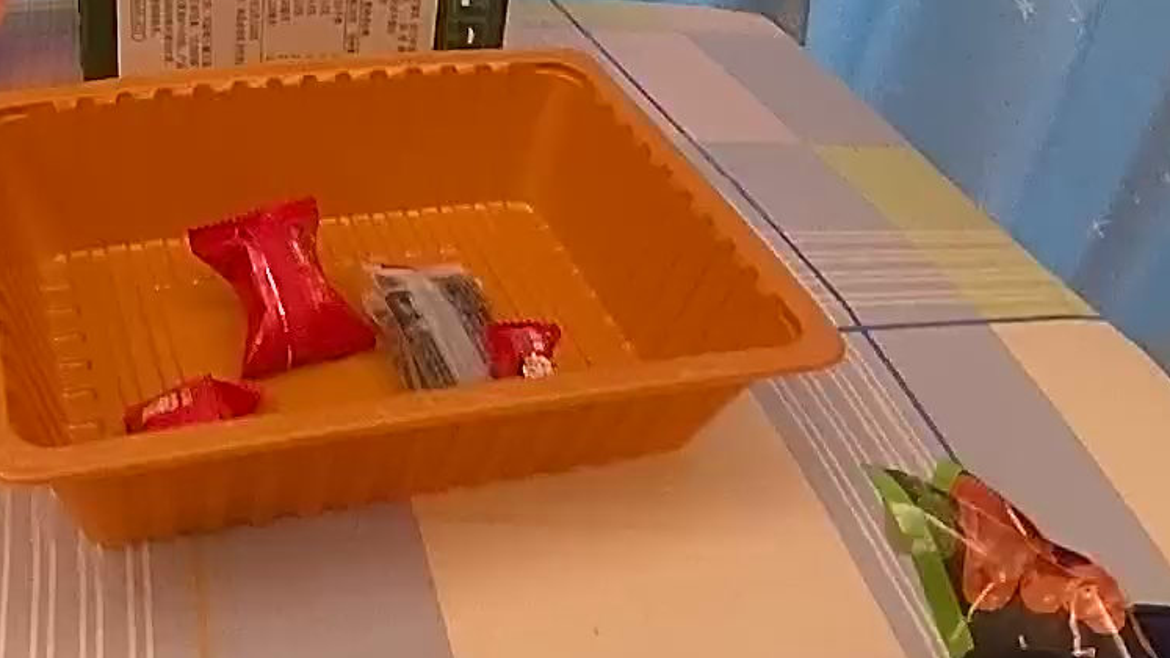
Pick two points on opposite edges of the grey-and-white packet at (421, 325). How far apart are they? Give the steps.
Real size ≈ 4.0 cm
Edges: (381, 328), (492, 322)
Size in the image = √((492 - 381)² + (328 - 322)²) = 111 px
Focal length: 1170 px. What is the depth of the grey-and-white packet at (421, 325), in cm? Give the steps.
Distance = focal length × real size / size in the image = 1170 × 4.0 / 111 = 42.2 cm
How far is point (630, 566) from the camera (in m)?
0.372
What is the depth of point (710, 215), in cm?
41.5
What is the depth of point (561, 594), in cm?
36.1
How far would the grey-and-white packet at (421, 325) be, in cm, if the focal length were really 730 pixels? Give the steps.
Distance = focal length × real size / size in the image = 730 × 4.0 / 111 = 26.3 cm
